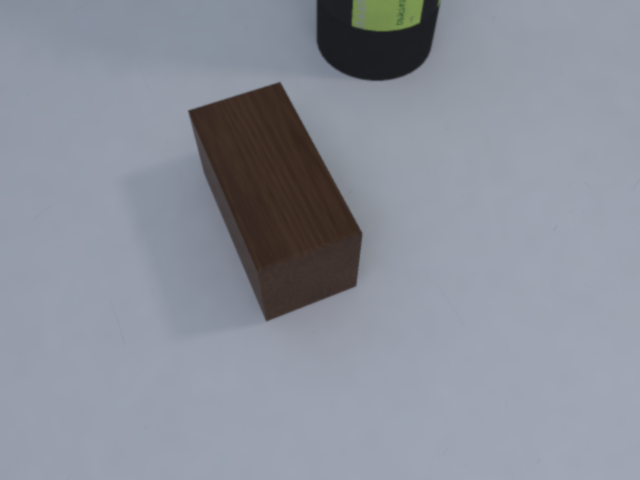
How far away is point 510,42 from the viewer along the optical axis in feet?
1.374

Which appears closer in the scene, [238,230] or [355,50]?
[238,230]

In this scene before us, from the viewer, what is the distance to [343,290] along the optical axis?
12.75 inches

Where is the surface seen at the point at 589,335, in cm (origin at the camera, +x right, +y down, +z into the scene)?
(13.3, 4.7, 31.5)

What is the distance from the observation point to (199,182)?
14.20 inches

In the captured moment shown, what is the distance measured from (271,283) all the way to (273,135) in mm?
73

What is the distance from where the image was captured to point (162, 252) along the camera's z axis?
338 mm

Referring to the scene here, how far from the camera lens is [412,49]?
0.386 m

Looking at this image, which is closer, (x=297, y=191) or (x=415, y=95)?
(x=297, y=191)

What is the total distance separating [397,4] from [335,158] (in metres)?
0.091

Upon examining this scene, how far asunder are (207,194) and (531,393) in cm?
19.8

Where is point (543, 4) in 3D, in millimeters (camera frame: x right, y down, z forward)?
(154, -162, 438)

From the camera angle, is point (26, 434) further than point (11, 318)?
No

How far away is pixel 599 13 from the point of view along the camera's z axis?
43.3 cm

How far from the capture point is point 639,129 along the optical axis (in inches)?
15.03

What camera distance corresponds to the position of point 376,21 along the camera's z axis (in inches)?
14.20

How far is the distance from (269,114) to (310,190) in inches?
1.96
